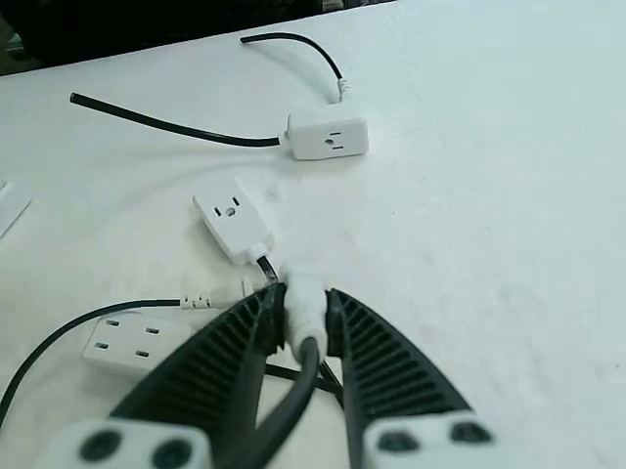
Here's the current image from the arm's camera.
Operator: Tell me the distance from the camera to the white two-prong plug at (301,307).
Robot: 5.0 inches
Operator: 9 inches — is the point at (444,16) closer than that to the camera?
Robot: No
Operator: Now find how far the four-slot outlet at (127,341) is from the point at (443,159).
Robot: 8.4 inches
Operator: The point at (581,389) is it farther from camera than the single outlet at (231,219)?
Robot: No
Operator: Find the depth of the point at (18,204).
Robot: 11.6 inches
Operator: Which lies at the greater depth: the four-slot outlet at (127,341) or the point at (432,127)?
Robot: The point at (432,127)
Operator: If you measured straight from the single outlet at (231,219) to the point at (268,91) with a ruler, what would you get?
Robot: 5.5 inches
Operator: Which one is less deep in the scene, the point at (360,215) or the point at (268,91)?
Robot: The point at (360,215)
